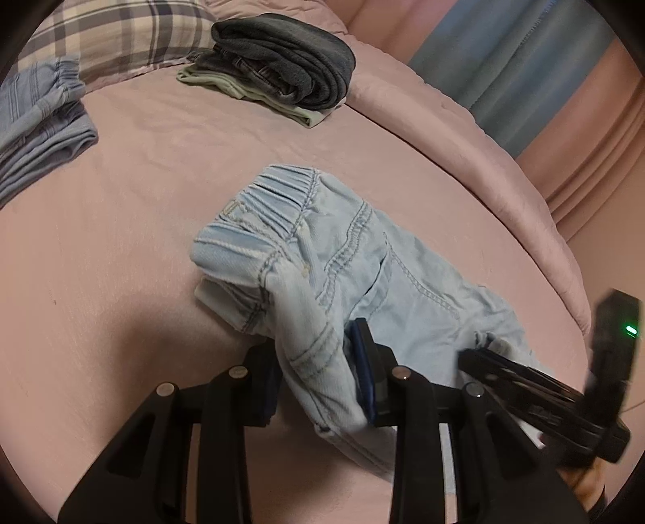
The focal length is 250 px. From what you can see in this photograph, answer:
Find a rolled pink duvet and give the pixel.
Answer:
(463, 133)

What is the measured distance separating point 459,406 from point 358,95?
498 mm

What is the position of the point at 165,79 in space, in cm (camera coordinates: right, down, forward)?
(-23.8, -27.5, 23.2)

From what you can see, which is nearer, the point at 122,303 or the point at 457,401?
the point at 457,401

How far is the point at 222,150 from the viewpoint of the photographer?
0.19m

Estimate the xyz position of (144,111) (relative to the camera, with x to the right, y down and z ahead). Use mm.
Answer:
(-200, -169, 179)

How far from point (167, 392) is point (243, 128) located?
0.827 feet

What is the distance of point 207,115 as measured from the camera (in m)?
0.22

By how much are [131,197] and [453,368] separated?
0.27 m

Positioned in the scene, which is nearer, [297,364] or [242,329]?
[297,364]

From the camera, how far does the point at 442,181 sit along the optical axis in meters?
0.41

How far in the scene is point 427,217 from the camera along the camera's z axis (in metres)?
0.30

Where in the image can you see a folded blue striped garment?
[40,117]

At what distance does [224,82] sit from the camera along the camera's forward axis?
0.25 m

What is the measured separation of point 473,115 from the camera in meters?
0.89

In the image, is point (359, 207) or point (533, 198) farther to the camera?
point (533, 198)

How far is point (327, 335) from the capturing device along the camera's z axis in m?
0.09

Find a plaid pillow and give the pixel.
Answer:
(120,36)

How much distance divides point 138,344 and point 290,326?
0.08 metres

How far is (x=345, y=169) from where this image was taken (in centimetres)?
26.7

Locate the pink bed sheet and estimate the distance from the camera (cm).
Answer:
(120, 241), 11.0 cm
